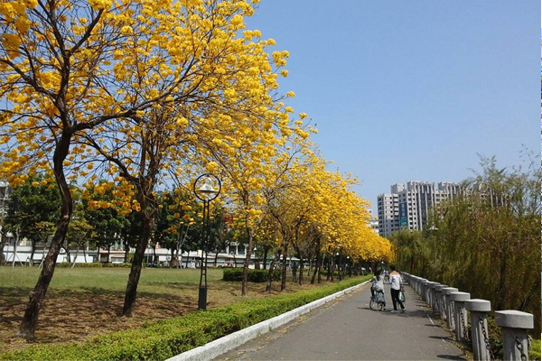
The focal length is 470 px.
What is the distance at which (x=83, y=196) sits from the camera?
11.8 metres

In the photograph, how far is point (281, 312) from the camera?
40.2 feet

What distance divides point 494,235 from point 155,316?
8.99 meters

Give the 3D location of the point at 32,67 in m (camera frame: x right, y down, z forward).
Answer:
(-4.12, -1.95, 8.16)

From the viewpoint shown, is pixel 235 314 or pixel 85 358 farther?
pixel 235 314

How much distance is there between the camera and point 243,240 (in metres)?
62.7

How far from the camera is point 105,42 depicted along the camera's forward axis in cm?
912

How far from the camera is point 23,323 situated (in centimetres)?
859

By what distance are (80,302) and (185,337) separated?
7514 mm

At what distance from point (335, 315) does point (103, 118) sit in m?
8.86

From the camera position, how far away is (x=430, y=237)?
70.7 ft

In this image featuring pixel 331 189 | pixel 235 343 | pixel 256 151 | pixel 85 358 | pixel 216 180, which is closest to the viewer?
pixel 85 358

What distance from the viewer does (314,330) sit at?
10508 millimetres

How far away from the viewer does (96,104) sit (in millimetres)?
10266

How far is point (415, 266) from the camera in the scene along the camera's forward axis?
3581 cm

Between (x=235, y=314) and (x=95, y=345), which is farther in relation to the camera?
(x=235, y=314)

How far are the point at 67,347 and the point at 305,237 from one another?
25.6 metres

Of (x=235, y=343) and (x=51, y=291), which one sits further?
(x=51, y=291)

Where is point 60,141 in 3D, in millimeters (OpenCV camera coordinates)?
(-4033, -755, 9086)

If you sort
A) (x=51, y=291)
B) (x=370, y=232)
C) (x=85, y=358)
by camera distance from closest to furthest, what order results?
1. (x=85, y=358)
2. (x=51, y=291)
3. (x=370, y=232)

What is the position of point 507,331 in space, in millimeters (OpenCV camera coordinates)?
(2765, 1771, 5539)

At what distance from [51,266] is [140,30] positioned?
4960mm

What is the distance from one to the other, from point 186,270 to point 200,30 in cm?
4604
